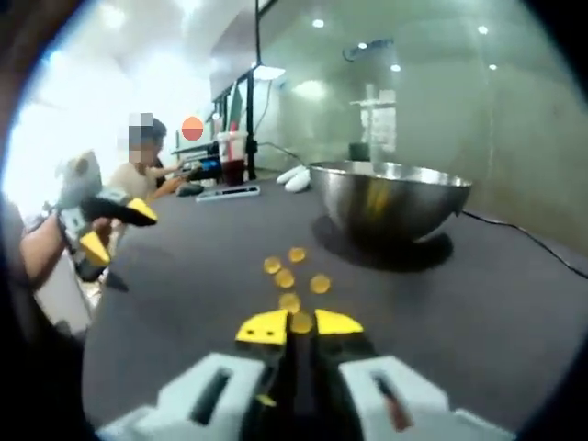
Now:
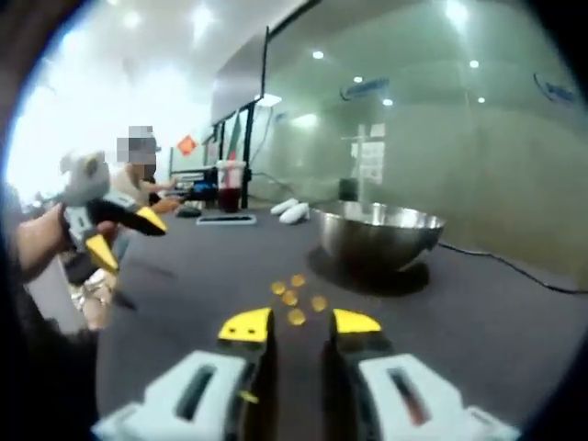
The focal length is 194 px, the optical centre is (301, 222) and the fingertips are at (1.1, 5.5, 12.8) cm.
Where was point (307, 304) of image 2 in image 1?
[306, 286]
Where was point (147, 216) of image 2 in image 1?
[138, 207]
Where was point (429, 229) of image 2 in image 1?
[454, 186]
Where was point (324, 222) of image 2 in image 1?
[328, 181]
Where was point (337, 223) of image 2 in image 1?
[343, 180]
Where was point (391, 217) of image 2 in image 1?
[408, 176]
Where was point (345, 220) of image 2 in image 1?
[352, 176]
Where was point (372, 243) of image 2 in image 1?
[385, 206]
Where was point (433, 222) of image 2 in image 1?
[457, 181]
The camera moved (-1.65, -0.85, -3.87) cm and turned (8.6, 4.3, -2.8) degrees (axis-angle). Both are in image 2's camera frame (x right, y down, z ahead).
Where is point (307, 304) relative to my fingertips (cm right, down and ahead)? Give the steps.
Match in image 1: (306, 286)
Lens distortion: small
Corrected for the turn = (306, 286) rotated by (-8.6, -4.3, 2.8) degrees = (287, 320)
Disparity in x = 287 - 307 = -20 px
Pixels from centre = 287 - 301 = -14 px
Depth = (focal length * move right - pixels from centre * move ahead) / disparity = (194 * (-1.65) - (-14) * (-3.87)) / (-20) = (-320.1 - 54.18) / (-20) = -374.28 / (-20) = 18.7 cm
Right of the camera ≈ 0.7 cm
Down from the camera ≈ 8.5 cm
From the fingertips = (right, down, depth) - fingertips = (0.7, 8.5, 18.7) - (1.1, 5.5, 12.8) = (-0.4, 3.0, 5.9) cm
If I closed now, would that point be between the fingertips? no
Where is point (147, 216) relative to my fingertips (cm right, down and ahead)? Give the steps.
Match in image 1: (138, 207)
Lens distortion: too large to triangulate
Depth ≈ 18.6 cm
Right of the camera ≈ -19.2 cm
Down from the camera ≈ -0.8 cm
From the fingertips = (right, down, depth) - fingertips = (-19.2, -0.8, 18.6) - (1.1, 5.5, 12.8) = (-20.3, -6.3, 5.8) cm
If I closed now, would that point be between the fingertips? no
